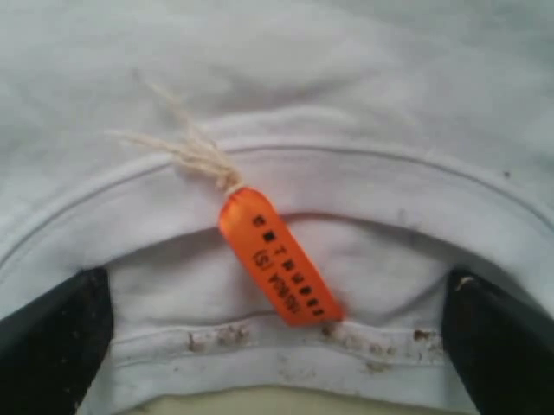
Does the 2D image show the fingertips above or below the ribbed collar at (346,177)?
In the 2D image, the fingertips are below the ribbed collar at (346,177).
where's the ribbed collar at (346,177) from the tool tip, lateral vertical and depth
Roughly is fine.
0.02 m to the right, 0.04 m up and 0.00 m forward.
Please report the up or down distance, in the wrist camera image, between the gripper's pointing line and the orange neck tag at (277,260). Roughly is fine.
Shift 0.02 m up to line up.
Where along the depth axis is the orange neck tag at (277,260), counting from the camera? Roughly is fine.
Somewhere near 0.10 m.
